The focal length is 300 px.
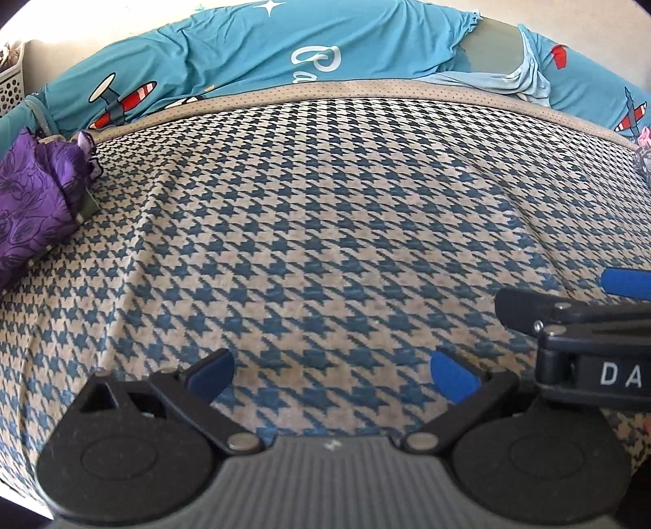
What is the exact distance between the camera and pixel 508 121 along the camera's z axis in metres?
0.379

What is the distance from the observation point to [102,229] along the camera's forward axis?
23.7 centimetres

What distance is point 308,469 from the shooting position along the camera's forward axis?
0.166 feet

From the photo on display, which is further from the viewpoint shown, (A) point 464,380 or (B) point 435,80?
(B) point 435,80

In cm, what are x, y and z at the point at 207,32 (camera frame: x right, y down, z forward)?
(-20.9, -41.0, 34.5)

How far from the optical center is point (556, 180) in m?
0.287

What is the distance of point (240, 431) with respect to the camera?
6.2 cm

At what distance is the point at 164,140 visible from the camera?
13.38 inches

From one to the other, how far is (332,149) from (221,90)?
26.8 centimetres

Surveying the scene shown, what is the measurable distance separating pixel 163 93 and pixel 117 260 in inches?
14.38

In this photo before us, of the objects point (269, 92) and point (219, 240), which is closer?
point (219, 240)

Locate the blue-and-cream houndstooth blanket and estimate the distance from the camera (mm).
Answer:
(326, 244), 216 mm

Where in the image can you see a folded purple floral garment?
(33, 204)

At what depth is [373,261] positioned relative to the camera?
0.206 m

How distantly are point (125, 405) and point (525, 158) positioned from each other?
0.434 m

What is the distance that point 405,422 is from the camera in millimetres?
138

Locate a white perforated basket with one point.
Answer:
[10, 81]

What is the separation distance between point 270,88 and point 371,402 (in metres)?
0.461

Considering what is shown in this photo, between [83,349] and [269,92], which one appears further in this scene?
[269,92]

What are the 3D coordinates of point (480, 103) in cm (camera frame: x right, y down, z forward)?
(25.8, -30.5, 41.5)
